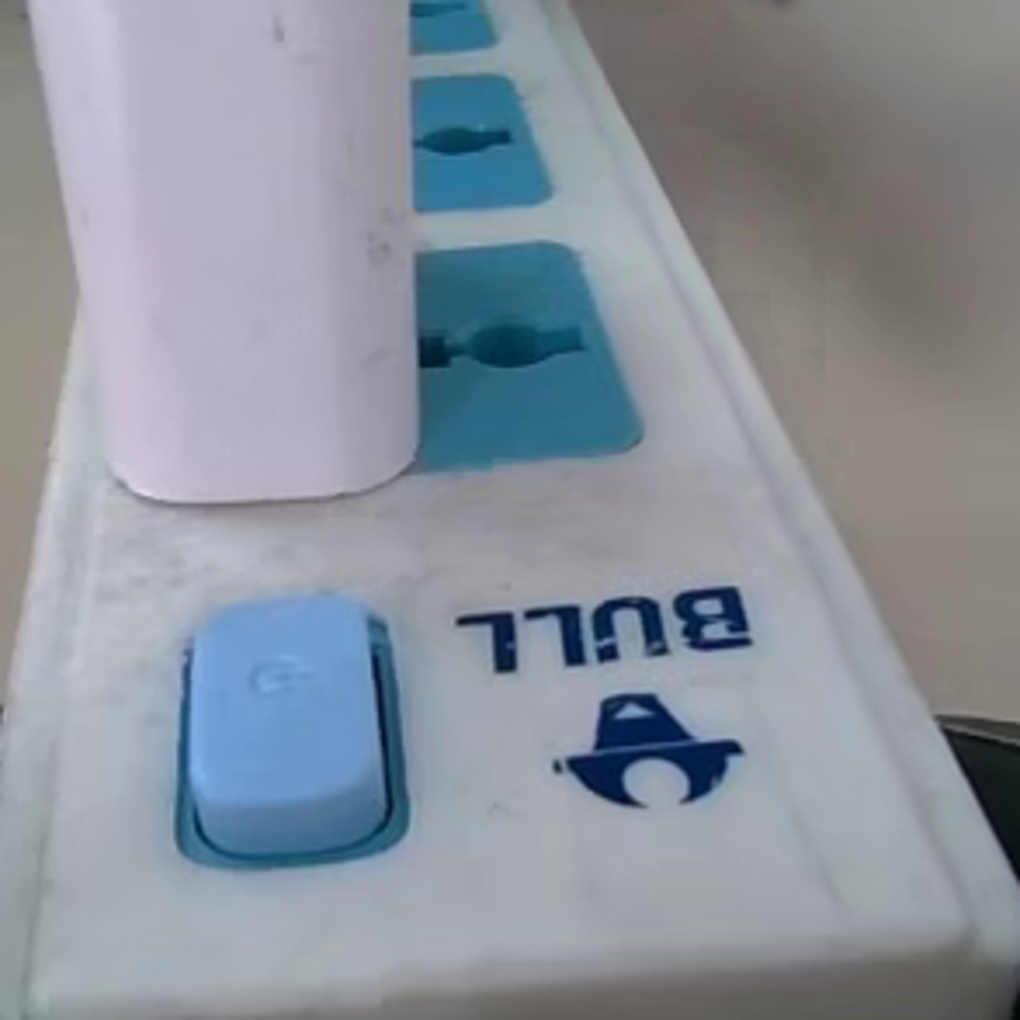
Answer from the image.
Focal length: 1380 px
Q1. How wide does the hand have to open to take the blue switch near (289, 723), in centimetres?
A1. 1.1 centimetres

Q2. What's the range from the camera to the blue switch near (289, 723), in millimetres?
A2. 77 millimetres

